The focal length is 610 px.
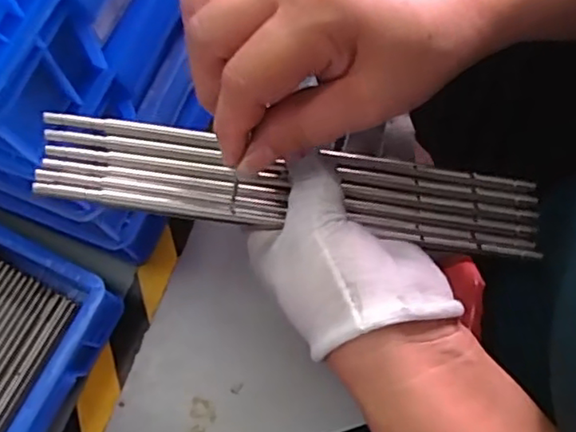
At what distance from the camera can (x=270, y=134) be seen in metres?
0.255

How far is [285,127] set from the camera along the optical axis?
252mm

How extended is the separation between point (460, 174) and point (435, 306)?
95mm

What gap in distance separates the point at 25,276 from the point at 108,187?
0.452m

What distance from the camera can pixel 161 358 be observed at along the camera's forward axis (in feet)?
2.265

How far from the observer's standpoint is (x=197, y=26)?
9.47 inches

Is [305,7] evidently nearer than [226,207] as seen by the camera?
Yes

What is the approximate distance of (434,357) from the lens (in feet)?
0.834

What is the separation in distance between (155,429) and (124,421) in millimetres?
35

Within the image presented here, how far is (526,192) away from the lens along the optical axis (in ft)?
1.093

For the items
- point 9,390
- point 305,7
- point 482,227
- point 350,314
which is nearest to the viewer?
point 305,7

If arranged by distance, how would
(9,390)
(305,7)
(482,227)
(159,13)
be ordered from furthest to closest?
(9,390), (159,13), (482,227), (305,7)

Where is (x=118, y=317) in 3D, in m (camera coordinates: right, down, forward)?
(-0.191, 0.115, 0.694)

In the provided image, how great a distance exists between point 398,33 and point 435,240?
0.119 meters

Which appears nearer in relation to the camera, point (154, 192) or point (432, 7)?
point (432, 7)

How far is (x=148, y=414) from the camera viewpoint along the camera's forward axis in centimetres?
67.3

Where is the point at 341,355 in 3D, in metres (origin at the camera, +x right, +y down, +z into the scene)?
(0.022, 0.057, 0.251)

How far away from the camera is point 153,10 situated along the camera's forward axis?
49.1 centimetres

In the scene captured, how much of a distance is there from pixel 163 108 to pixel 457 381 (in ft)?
1.326

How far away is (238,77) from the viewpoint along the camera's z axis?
9.16 inches

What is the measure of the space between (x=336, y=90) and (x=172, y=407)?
52.8cm

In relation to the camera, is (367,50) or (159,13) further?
(159,13)

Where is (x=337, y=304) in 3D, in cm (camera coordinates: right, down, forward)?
(2.0, 3.6, 24.8)
